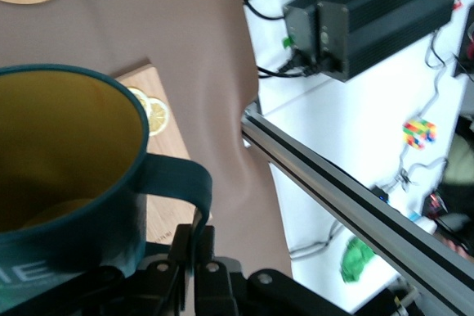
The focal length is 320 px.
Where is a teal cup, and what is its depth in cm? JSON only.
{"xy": [53, 169], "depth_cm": 16.8}
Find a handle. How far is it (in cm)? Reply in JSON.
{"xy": [166, 176], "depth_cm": 12.1}
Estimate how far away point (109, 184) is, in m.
0.18
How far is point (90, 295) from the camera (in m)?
0.10
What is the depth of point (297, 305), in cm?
9.7
